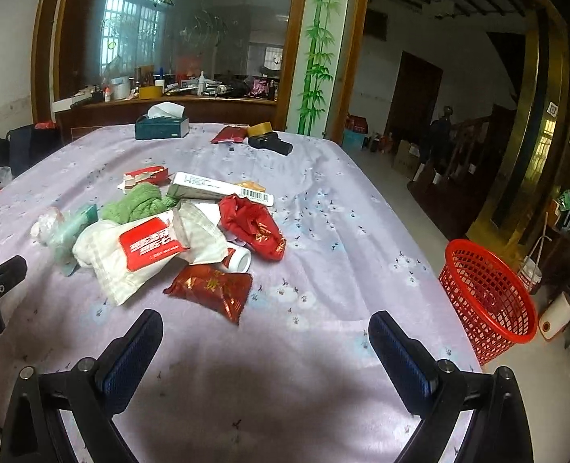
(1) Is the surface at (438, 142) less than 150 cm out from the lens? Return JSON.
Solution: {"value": false}
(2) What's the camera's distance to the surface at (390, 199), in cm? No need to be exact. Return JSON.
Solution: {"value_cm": 249}
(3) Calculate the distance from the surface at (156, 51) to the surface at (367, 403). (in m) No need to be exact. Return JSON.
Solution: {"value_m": 1.39}
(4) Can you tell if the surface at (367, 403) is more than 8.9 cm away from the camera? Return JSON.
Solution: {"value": true}
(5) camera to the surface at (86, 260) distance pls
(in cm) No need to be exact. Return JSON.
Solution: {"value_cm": 17}
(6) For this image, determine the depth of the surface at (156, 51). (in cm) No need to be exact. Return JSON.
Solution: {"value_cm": 84}
